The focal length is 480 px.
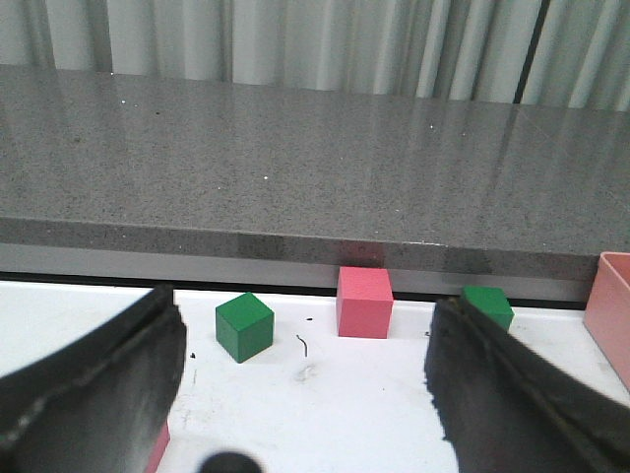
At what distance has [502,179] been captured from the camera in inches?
30.31

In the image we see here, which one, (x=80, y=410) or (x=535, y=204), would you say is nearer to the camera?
(x=80, y=410)

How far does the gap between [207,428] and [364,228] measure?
0.960 feet

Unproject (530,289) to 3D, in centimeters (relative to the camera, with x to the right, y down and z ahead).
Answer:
(28.0, 9.7, 63.4)

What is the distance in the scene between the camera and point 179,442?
454 millimetres

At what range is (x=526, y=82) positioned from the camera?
45.30 inches

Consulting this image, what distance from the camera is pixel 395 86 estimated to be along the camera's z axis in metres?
1.16

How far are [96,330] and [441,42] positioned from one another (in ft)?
3.74

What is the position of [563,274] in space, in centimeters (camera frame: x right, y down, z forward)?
(31.4, 7.6, 61.7)

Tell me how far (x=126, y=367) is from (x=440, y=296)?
60.0 centimetres

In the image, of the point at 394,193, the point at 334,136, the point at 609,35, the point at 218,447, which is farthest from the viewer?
the point at 609,35

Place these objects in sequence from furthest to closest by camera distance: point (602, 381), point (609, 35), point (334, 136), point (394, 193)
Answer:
point (609, 35), point (334, 136), point (394, 193), point (602, 381)

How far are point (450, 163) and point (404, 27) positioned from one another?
43.0cm

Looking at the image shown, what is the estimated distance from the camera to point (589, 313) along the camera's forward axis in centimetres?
61.0

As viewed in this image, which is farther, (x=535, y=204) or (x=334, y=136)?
(x=334, y=136)

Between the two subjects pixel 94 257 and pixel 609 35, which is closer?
pixel 94 257

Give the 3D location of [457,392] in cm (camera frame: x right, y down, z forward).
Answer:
(2.9, 3.7, 10.0)

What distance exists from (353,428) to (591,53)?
102.0 cm

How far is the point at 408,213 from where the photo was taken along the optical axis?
66.0 centimetres

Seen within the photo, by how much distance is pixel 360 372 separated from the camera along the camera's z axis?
0.54 metres

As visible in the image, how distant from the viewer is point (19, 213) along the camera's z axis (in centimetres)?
59.6

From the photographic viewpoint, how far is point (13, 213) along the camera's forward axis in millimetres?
596

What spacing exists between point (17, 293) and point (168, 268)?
0.19 meters
